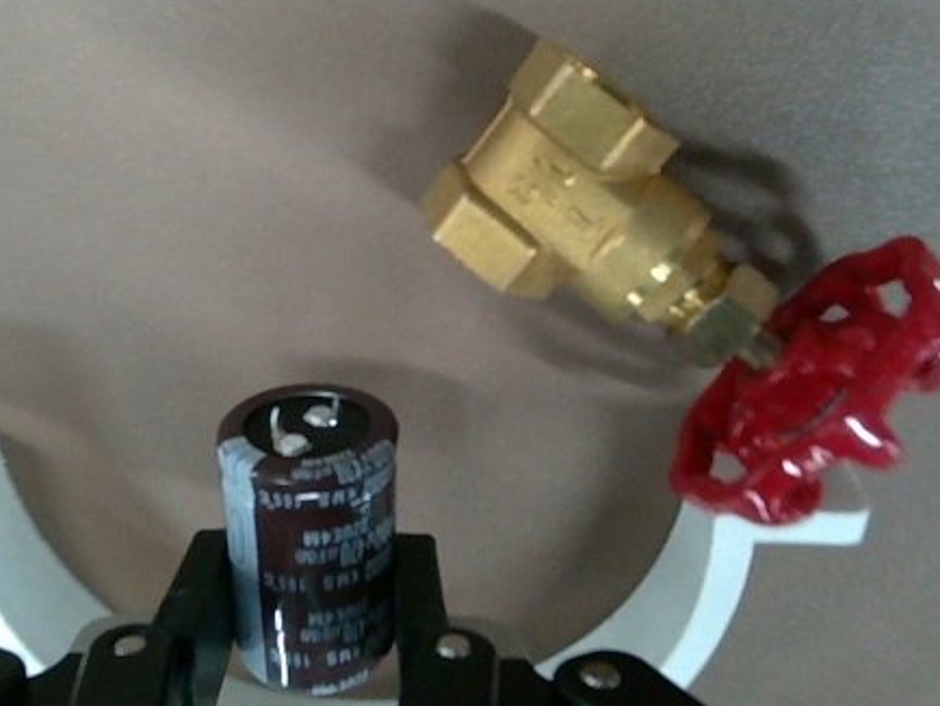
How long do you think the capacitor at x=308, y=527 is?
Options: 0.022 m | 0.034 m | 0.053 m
0.053 m
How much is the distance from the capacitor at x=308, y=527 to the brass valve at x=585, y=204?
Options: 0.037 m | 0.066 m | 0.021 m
0.066 m
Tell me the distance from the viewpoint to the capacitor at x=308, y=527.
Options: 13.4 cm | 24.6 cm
13.4 cm
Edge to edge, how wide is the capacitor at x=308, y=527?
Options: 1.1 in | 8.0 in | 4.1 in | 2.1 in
1.1 in
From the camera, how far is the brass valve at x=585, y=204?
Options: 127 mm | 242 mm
127 mm
